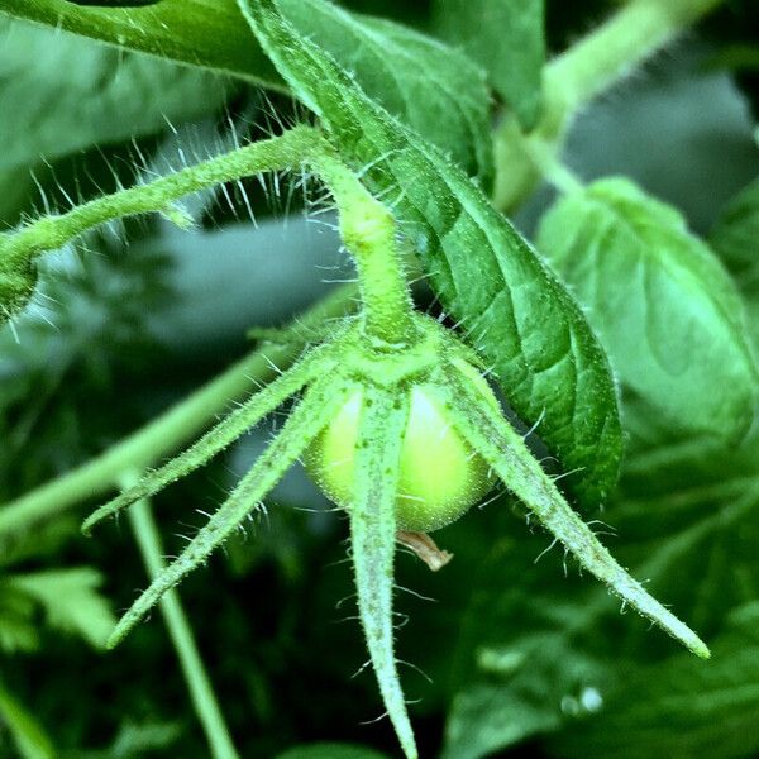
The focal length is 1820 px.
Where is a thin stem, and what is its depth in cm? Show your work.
Pixel: (371, 252)
Edge pixels: (325, 151), (401, 340)
Size in the image = √((401 - 325)² + (340 - 151)²) = 204 px
Actual size ≈ 1.1 cm
Distance from the camera = focal length · actual size / size in the image = 1820 · 1.1 / 204 = 9.8 cm
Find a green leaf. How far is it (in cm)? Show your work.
Pixel: (657, 305)
Edge pixels: (581, 191), (740, 434)
Size in the image = √((740 - 581)² + (434 - 191)²) = 290 px
Actual size ≈ 2.2 cm
Distance from the camera = focal length · actual size / size in the image = 1820 · 2.2 / 290 = 13.8 cm
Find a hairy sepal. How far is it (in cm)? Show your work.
Pixel: (550, 501)
Edge pixels: (447, 372), (700, 655)
Size in the image = √((700 - 447)² + (655 - 372)²) = 380 px
Actual size ≈ 2.0 cm
Distance from the camera = focal length · actual size / size in the image = 1820 · 2.0 / 380 = 9.6 cm
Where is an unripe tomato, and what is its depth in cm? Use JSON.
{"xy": [421, 462], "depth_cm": 9.7}
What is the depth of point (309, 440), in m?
0.095
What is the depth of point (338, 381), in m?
0.096
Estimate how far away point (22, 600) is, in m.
0.149
